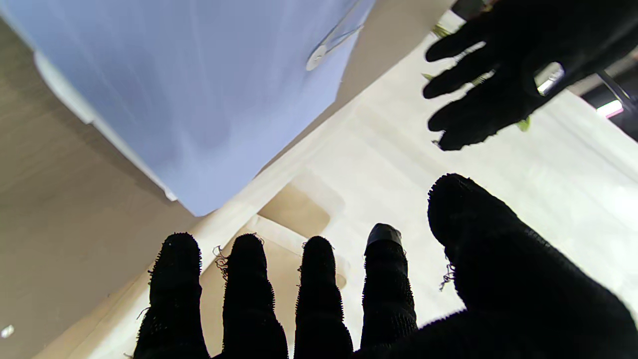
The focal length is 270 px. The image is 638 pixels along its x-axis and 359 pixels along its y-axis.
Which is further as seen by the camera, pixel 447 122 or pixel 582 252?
pixel 582 252

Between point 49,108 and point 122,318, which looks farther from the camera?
point 122,318

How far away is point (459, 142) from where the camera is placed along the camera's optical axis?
0.657 ft

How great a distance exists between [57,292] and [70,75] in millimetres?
279

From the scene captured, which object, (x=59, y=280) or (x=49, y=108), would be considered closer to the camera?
(x=49, y=108)

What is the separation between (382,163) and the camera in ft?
2.081

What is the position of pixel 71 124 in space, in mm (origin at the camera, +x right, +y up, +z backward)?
(-125, 28, -139)

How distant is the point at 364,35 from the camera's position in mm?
352

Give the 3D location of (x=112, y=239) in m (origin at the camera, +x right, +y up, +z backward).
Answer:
(-0.202, -0.061, -0.271)

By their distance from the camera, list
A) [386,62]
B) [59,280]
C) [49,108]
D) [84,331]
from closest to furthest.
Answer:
[49,108]
[59,280]
[84,331]
[386,62]

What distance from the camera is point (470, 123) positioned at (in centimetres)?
19.2

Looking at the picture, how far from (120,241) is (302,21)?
0.937ft

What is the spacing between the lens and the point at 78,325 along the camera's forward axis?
0.391m

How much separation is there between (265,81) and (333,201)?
1.230ft

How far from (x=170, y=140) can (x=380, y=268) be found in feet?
0.524

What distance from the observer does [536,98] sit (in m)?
0.163

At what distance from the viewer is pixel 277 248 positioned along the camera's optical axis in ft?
1.714

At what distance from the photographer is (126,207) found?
0.243 m

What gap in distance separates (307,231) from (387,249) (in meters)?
0.415

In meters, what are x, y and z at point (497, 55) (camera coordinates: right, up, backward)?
(0.150, 0.101, -0.222)

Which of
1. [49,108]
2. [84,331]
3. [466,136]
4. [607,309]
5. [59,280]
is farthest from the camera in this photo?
[84,331]

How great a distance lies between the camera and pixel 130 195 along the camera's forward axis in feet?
0.763

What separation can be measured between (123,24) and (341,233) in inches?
19.32
